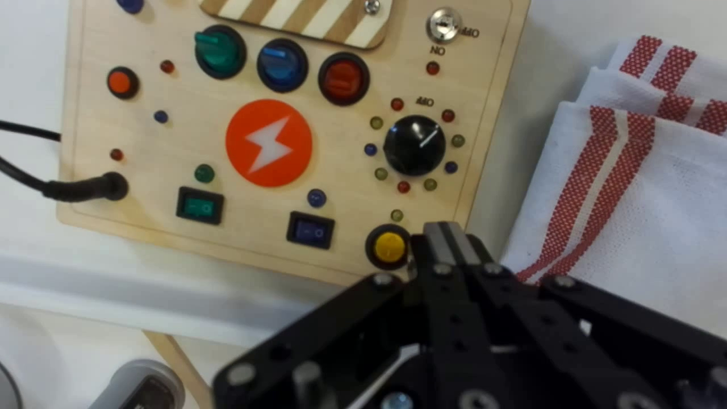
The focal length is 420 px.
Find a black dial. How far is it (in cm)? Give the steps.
Pixel: (416, 145)
Endpoints: (384, 145), (445, 145)
Apparent size = 445 - 384 = 61 px
Real size ~ 2.6 cm
Distance from the camera = focal length * real size / apparent size = 420 * 2.6 / 61 = 17.9 cm
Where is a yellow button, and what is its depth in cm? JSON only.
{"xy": [390, 247], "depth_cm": 19.5}
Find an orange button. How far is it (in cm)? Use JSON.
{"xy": [120, 82], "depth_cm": 18.6}
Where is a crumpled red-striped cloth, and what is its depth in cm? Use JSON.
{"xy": [635, 188], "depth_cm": 17.1}
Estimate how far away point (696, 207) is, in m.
0.157
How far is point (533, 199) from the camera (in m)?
0.197
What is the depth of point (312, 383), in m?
0.086
